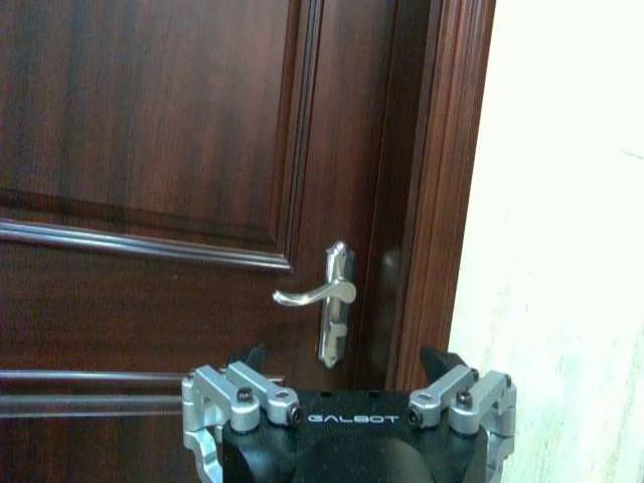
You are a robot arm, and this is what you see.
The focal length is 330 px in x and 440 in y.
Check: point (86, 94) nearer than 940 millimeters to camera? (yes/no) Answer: yes
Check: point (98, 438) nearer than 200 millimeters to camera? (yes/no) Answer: no
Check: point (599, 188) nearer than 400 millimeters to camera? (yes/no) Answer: no
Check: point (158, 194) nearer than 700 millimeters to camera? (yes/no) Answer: yes
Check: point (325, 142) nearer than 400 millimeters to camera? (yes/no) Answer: no
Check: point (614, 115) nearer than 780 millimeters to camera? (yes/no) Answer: yes
